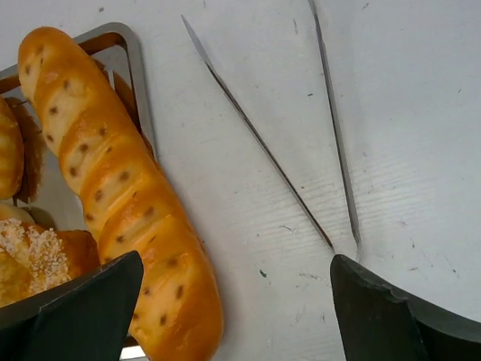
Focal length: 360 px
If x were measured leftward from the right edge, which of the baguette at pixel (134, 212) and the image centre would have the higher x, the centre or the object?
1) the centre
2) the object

2) the object

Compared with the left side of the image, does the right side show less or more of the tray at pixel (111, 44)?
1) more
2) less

2) less

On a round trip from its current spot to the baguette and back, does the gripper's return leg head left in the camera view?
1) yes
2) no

2) no

